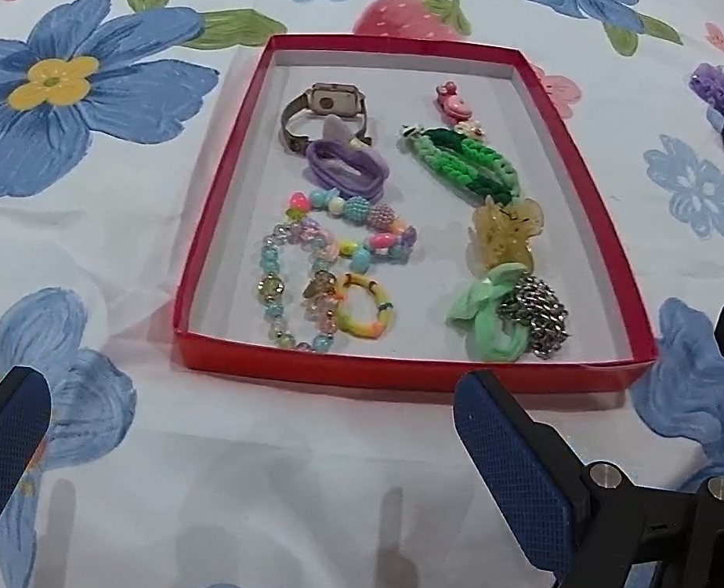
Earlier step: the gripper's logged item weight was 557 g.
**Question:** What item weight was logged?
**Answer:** 557 g

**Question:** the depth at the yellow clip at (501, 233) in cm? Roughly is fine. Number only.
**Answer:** 24

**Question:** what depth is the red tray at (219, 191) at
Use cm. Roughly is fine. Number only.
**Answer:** 24

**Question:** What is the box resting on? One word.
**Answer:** Tablecloth

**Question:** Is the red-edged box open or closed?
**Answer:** The box is open at the top.

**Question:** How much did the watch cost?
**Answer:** Can't tell from the photo.

